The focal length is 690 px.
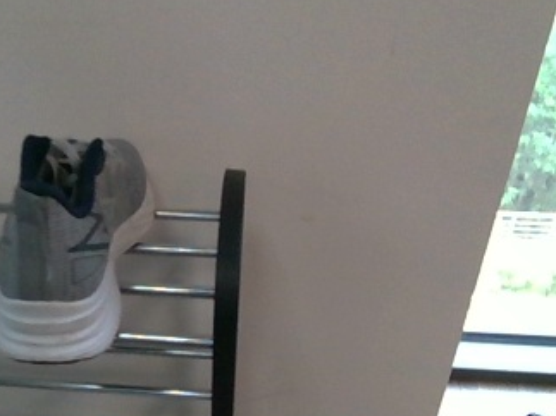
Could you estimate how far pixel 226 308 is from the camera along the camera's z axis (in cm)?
38.4

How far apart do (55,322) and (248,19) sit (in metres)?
0.281

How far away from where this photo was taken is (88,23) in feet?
1.743

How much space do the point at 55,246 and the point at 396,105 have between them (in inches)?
12.46

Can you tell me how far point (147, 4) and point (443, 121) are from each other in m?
0.257

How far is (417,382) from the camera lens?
74.2 centimetres

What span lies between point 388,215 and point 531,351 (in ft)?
2.552

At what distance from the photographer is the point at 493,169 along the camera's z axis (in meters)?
0.624

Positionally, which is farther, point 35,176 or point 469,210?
point 469,210

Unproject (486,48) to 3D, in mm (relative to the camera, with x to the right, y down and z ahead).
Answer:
(159, -122, 574)

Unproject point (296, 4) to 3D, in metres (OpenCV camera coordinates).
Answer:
(0.012, -0.153, 0.541)

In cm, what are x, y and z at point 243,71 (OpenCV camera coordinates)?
(-2.9, -10.8, 55.8)

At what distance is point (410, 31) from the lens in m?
0.560

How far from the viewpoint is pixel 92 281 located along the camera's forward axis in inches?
15.75

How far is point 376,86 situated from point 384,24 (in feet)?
0.158

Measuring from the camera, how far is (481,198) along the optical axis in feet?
2.087

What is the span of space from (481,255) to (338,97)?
213 mm

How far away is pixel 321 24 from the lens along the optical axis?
0.551m

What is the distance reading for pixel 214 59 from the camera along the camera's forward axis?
552 mm
